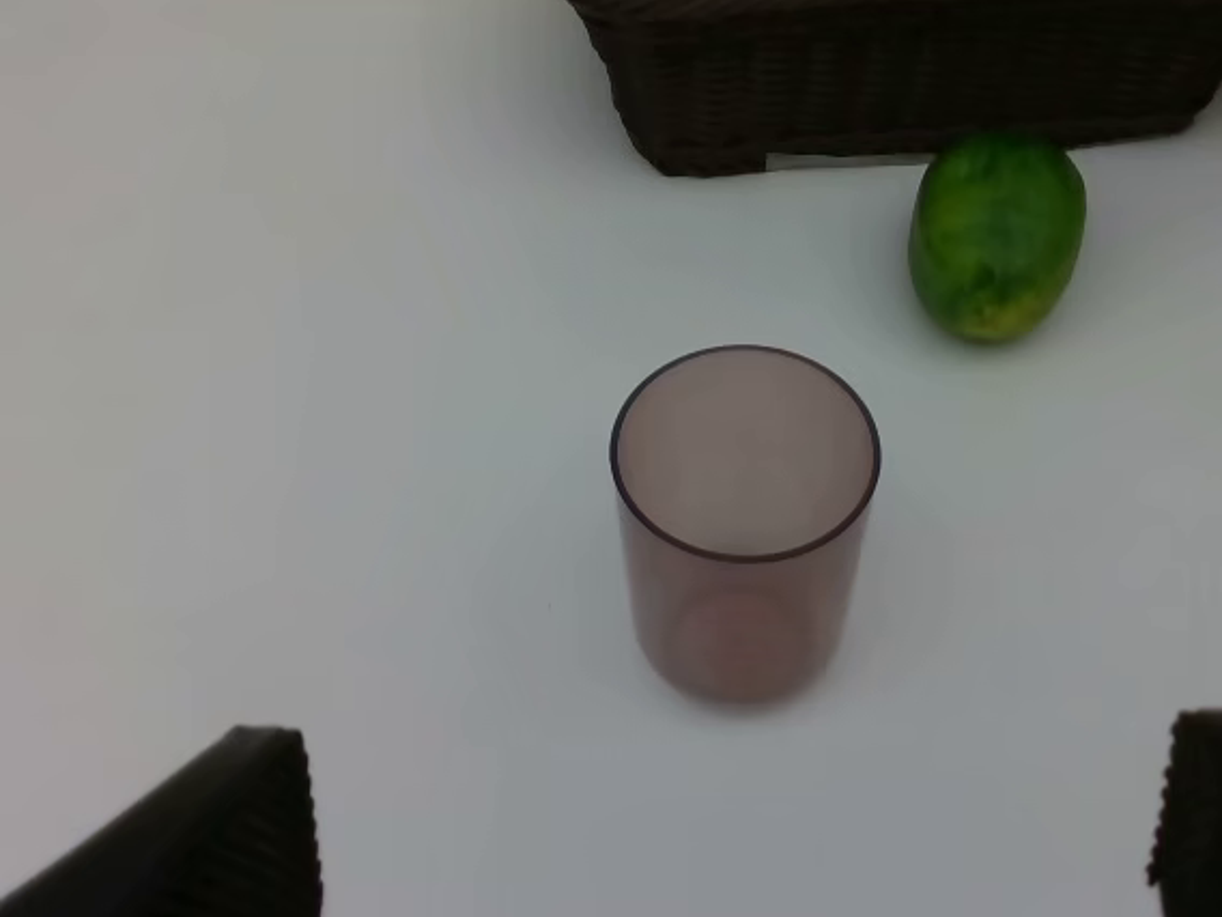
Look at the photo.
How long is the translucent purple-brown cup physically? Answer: About 11 centimetres
